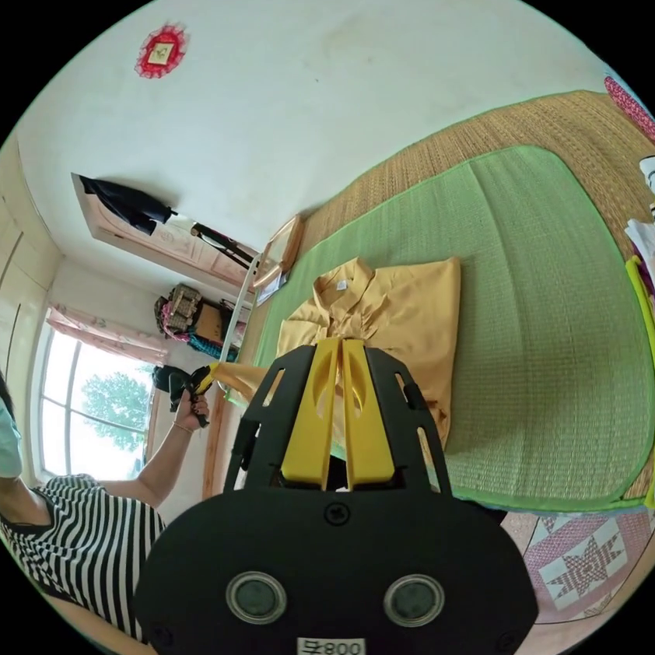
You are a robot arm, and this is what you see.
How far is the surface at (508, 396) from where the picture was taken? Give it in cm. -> 30.1
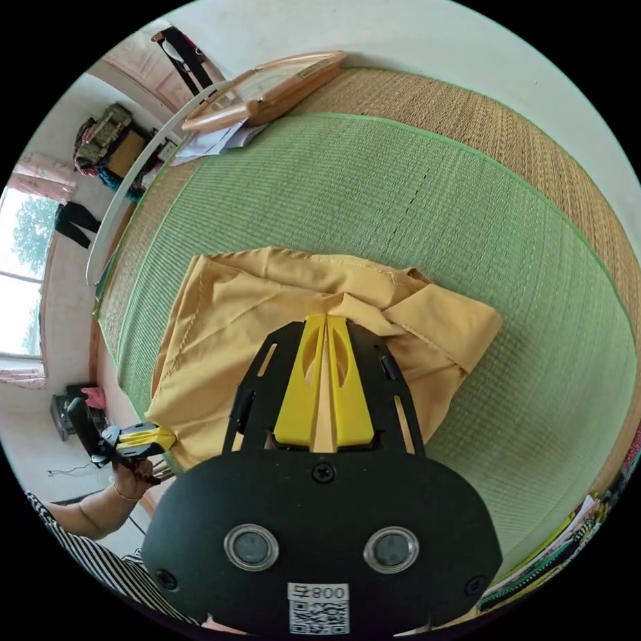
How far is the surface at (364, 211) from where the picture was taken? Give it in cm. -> 26.5
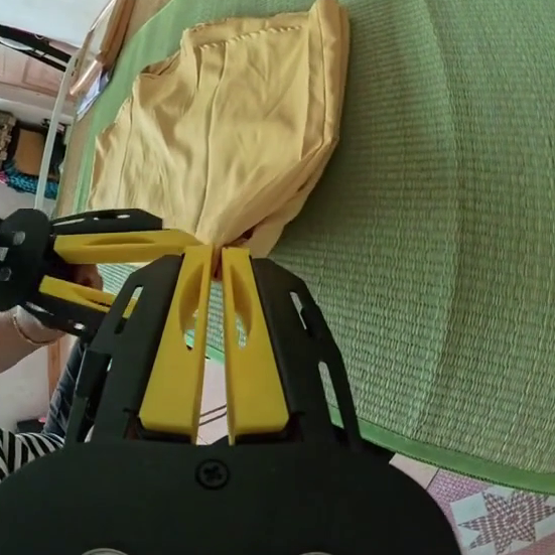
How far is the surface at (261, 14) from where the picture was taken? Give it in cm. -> 37.8
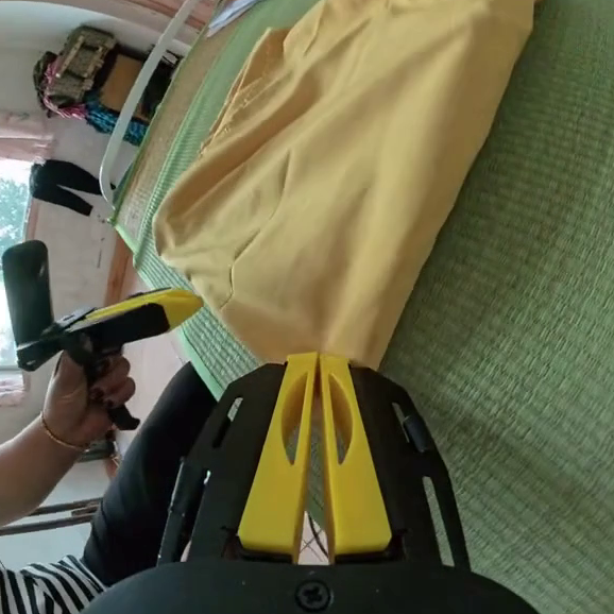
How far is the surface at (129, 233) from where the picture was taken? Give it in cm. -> 75.9
